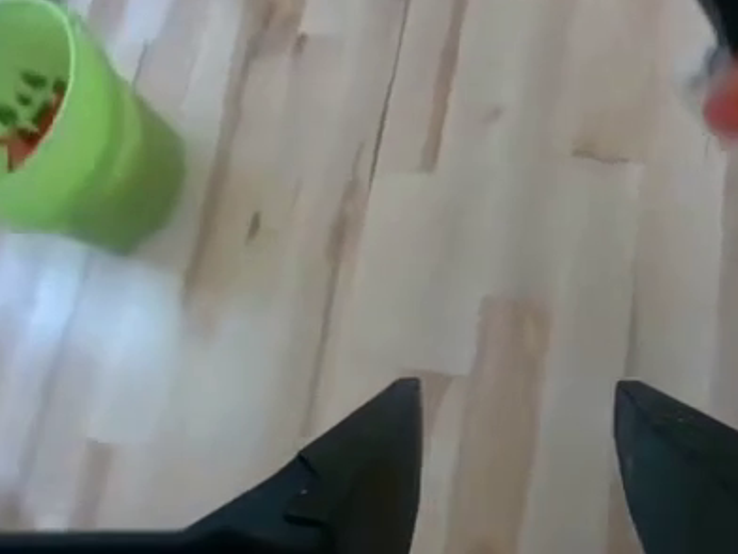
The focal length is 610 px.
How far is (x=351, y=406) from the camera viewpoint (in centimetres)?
37.7

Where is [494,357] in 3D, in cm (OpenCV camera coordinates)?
(7.3, 4.7, 34.9)

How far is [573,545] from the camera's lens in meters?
0.303

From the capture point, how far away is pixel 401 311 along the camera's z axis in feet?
1.251

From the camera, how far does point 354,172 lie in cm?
42.5

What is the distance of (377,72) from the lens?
1.448 ft

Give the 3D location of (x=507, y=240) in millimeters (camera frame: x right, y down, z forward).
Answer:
(85, -22, 367)

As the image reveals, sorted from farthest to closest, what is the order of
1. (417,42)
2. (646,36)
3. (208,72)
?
1. (208,72)
2. (417,42)
3. (646,36)

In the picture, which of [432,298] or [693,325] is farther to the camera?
[432,298]

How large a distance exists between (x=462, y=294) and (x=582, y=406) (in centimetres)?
9.8

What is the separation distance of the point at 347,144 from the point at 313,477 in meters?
0.382

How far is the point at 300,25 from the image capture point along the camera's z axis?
1.584ft

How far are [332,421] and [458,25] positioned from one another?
0.281 metres

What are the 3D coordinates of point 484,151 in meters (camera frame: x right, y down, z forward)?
(0.075, -0.081, 0.390)

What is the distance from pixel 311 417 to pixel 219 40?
0.312m

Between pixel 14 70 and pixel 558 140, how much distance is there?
0.381 m

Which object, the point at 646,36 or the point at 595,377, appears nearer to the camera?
the point at 595,377

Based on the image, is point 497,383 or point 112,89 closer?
point 497,383

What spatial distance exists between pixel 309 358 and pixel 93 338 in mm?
178

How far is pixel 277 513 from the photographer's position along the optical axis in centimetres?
6.2

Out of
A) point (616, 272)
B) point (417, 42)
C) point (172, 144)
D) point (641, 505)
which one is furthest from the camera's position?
point (172, 144)

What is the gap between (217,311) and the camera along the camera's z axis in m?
0.437

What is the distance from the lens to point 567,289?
13.50 inches
